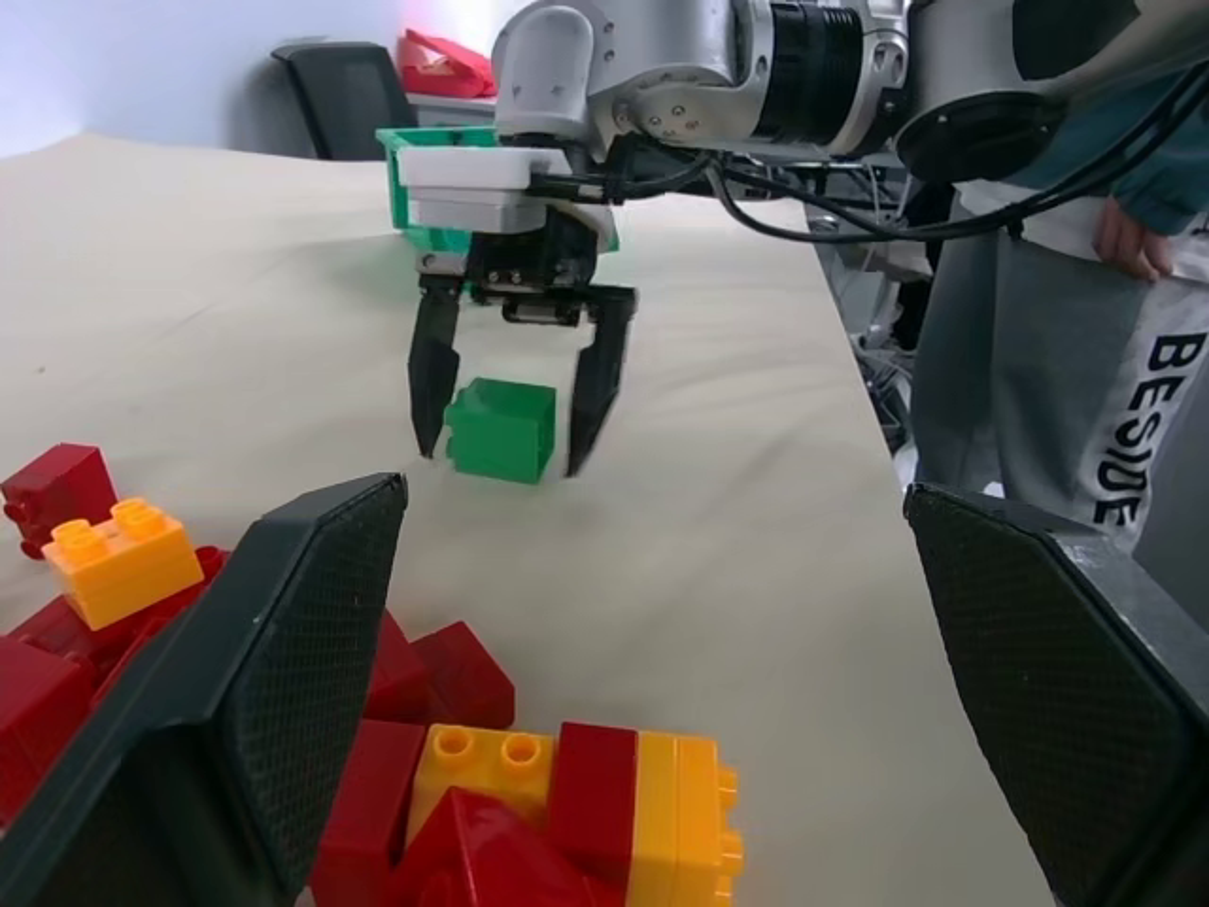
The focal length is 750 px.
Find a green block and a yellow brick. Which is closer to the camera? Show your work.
Green block: pixel (501, 420), depth: about 29.0 cm
Yellow brick: pixel (505, 766), depth: about 15.2 cm
Compare the depths: 15.2 < 29.0
Closer: yellow brick
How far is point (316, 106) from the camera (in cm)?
105.6
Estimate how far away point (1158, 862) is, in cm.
6.0
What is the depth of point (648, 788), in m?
0.153
